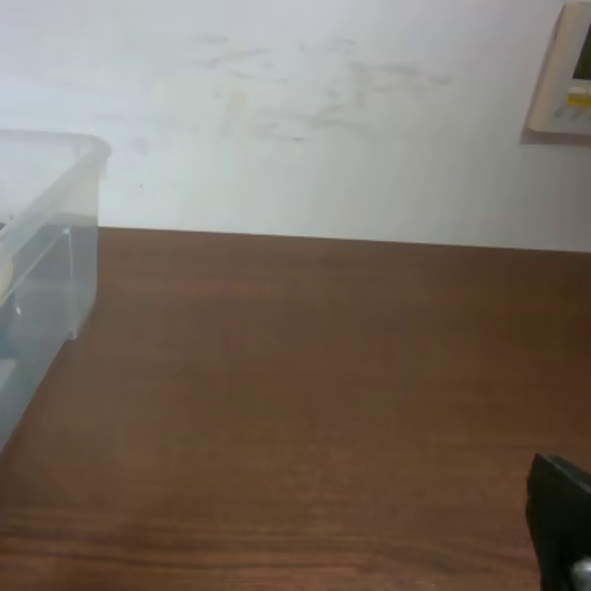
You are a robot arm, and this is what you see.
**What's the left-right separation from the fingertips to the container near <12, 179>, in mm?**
Close to 194mm left.

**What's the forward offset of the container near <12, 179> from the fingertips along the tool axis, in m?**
That'd be 0.359m.

